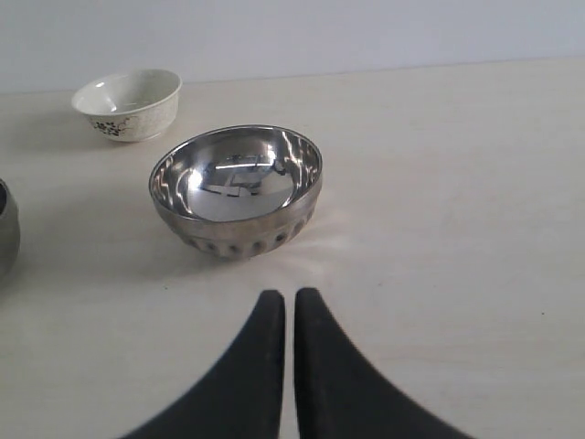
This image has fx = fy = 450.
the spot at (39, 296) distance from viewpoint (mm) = 352
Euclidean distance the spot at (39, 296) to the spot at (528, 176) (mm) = 433
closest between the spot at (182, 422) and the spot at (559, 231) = spot at (182, 422)
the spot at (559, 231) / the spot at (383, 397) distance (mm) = 355
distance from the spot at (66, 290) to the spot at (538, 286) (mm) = 353
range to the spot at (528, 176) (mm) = 424
